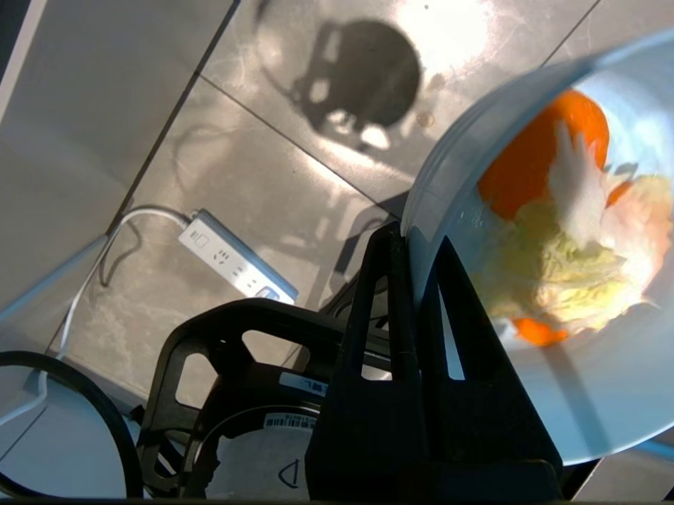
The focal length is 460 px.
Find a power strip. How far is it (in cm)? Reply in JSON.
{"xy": [207, 239], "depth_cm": 72.7}
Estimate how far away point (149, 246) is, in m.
0.766
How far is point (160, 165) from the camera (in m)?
0.701
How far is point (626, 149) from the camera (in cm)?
18.3
